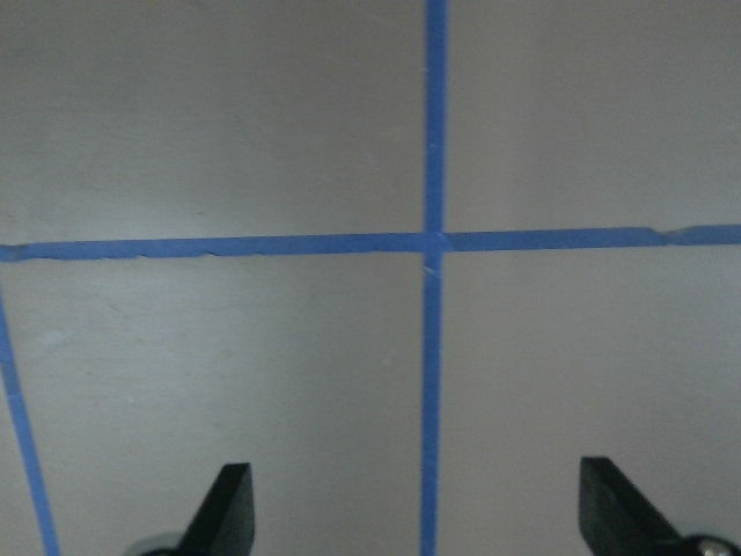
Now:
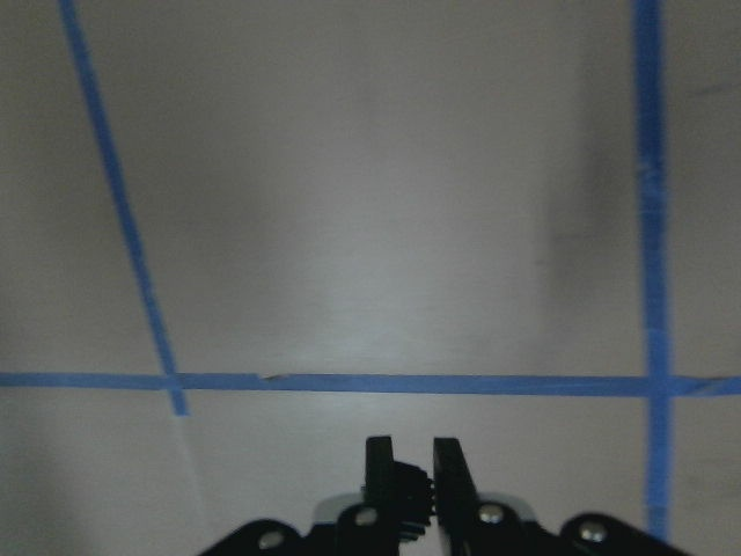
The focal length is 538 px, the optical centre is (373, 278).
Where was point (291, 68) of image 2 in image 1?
out of view
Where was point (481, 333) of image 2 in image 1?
out of view
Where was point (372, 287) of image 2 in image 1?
out of view
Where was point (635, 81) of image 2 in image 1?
out of view
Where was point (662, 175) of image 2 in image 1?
out of view
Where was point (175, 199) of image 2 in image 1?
out of view
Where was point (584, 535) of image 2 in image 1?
on the gripper
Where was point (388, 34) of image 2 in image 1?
out of view
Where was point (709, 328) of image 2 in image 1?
[11, 203]
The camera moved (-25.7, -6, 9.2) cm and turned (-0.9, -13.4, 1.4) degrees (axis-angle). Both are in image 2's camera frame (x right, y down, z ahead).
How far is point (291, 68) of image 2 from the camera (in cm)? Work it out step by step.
In image 1: out of view, so can't triangulate
Depth ≈ 23.2 cm
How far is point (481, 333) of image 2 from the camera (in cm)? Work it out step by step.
In image 1: out of view, so can't triangulate
Depth ≈ 24.8 cm
